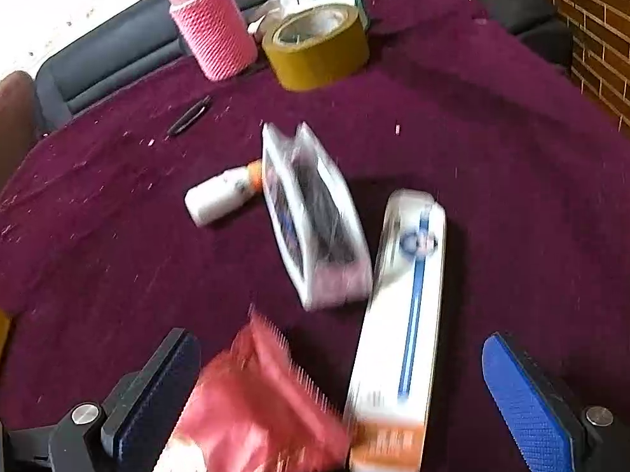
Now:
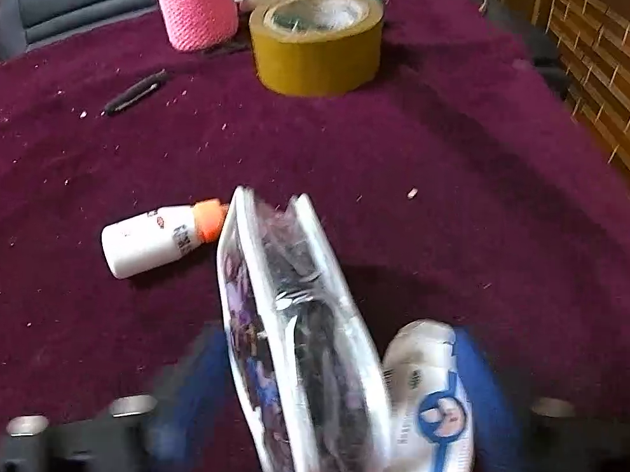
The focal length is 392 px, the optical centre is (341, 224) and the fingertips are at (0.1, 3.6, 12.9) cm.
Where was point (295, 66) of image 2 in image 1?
[303, 67]
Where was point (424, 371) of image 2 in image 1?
[402, 215]
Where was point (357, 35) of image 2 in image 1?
[342, 33]
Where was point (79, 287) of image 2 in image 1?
[169, 244]
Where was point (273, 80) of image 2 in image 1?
[290, 82]
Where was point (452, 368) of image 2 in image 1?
[425, 215]
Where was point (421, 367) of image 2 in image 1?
[400, 213]
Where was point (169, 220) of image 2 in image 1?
[231, 177]
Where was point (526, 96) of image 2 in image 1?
[487, 43]
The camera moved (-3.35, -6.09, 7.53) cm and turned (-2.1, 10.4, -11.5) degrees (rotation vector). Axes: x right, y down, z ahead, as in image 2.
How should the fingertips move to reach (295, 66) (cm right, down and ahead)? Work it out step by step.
In image 1: (303, 67)
Lens distortion: too large to triangulate
Depth ≈ 26.7 cm
Right of the camera ≈ -3.3 cm
Down from the camera ≈ -11.5 cm
From the fingertips = (right, down, depth) - fingertips = (-3.3, -11.5, 26.7) - (0.1, 3.6, 12.9) = (-3.4, -15.1, 13.8) cm
Is that point where the fingertips would close? no
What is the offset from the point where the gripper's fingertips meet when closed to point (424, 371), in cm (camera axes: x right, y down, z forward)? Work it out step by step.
In image 1: (402, 215)
Lens distortion: small
Corrected for the turn = (402, 215) rotated by (2.1, -10.4, 11.5) degrees = (333, 206)
Shift in y = 206 - 371 = -165 px
Pixels from centre = 206 - 224 = -18 px
Depth = (focal length × move down - pixels from centre × move ahead) / shift = (392 × (-6.09) - (-18) × 7.53) / (-165) = (-2387.28 - (-135.54)) / (-165) = -2251.74 / (-165) = 13.6 cm
Right of the camera ≈ 3.1 cm
Down from the camera ≈ 5.5 cm
From the fingertips = (right, down, depth) - fingertips = (3.1, 5.5, 13.6) - (0.1, 3.6, 12.9) = (3.0, 1.9, 0.7) cm
Is that point where the fingertips would close? no
